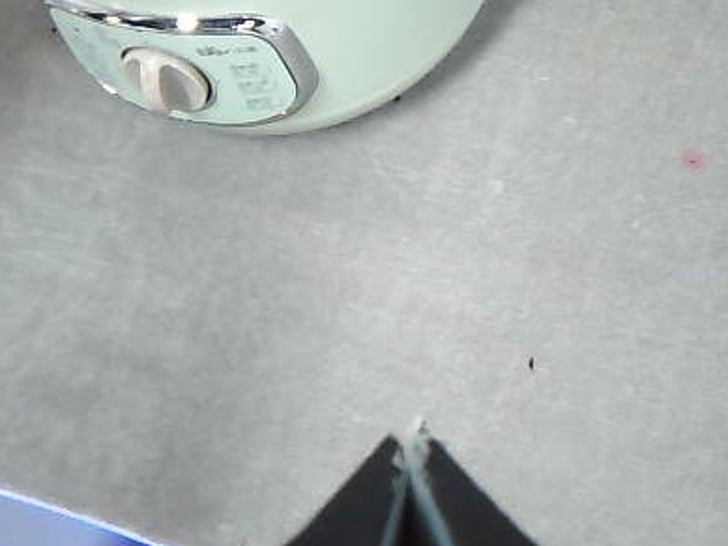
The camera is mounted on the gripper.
**Question:** Between the point at (x=706, y=70) and the pot seen at (x=365, y=17), which is at greater depth?
**Answer:** point at (x=706, y=70)

**Question:** depth of the point at (x=603, y=270)
Use cm. Number only.
**Answer:** 40.8

**Question:** Quick one: depth of the point at (x=594, y=178), in cm? Number only.
**Answer:** 42.6

**Question:** The point at (x=474, y=232) — depth, in cm? Number only.
**Answer:** 42.8

**Question:** how far the pot seen at (x=365, y=17) from the point at (x=474, y=232)
Use cm. Number only.
**Answer:** 12.0

**Question:** Of the two, the point at (x=500, y=414) and the point at (x=498, y=40), which one is farther back?
**Answer:** point at (x=498, y=40)

**Question:** Estimate the camera's range to the point at (x=427, y=60). Use cm. Number only.
**Answer:** 42.7

